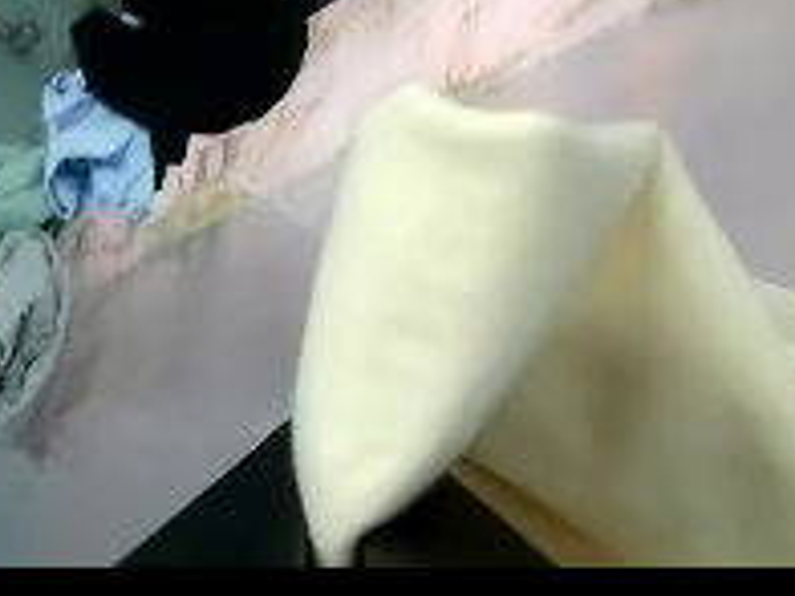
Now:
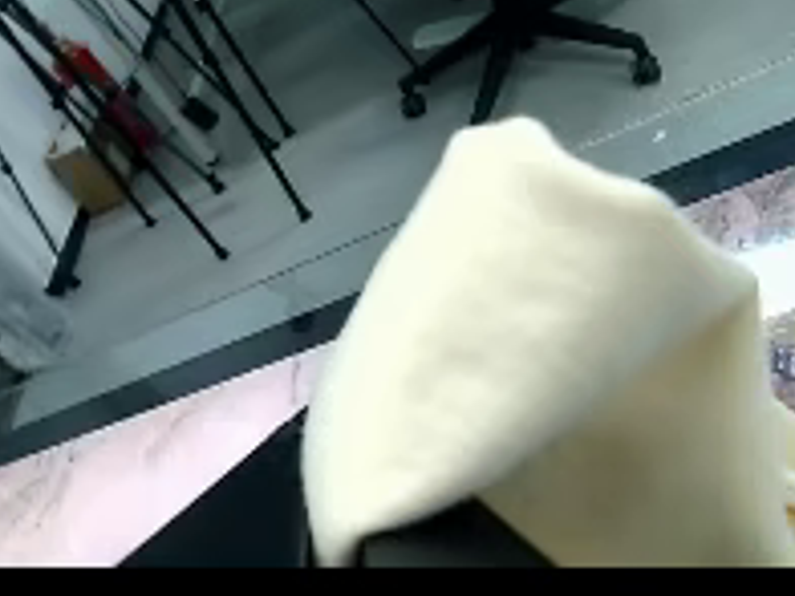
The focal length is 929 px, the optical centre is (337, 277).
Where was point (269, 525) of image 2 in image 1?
on the gripper
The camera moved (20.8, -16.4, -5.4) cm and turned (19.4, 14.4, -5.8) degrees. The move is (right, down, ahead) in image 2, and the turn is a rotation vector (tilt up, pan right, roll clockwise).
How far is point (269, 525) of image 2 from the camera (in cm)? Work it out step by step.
Same point in image 1: it moves with the camera, so can't triangulate
Estimated depth ≈ 13.5 cm
